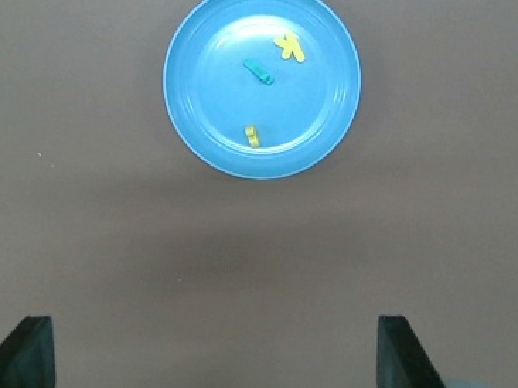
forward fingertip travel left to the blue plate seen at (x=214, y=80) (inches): 16.0
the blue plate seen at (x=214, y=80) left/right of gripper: left
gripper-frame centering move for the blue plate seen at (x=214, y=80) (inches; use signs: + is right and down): [-1.1, -2.7]
